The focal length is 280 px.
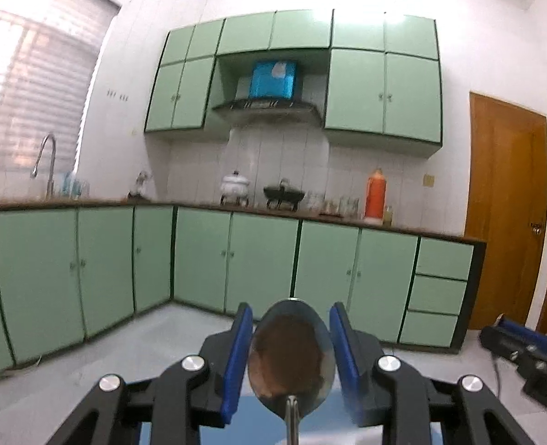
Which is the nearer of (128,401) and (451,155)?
(128,401)

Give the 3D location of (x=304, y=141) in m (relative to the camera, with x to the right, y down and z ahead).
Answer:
(0.250, -0.668, 2.251)

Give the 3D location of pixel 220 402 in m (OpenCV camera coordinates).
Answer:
(-0.015, 0.047, 0.062)

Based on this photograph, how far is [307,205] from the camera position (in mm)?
1931

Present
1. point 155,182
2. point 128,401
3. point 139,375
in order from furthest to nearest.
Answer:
point 155,182, point 139,375, point 128,401

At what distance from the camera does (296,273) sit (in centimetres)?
174.4

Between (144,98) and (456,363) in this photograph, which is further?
(144,98)

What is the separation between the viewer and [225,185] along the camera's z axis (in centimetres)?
207.6

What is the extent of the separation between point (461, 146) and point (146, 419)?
2.471m

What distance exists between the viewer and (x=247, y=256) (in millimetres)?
1840

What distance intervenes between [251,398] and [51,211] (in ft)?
3.945

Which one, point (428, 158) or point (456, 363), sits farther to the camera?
point (428, 158)

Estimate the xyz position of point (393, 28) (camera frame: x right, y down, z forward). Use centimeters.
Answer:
(83.1, -142.5, 155.4)

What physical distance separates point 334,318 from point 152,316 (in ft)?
6.484

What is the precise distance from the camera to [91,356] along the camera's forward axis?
44.41 inches

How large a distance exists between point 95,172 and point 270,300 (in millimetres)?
1583

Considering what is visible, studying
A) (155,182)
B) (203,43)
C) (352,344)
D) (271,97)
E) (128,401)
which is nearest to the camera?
(128,401)

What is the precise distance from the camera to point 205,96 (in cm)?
201.8

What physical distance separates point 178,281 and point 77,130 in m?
1.362

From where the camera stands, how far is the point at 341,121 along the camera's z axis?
5.630 feet

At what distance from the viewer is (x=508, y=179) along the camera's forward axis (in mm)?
1745

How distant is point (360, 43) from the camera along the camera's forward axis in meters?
1.640

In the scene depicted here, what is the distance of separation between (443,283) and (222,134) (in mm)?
2040
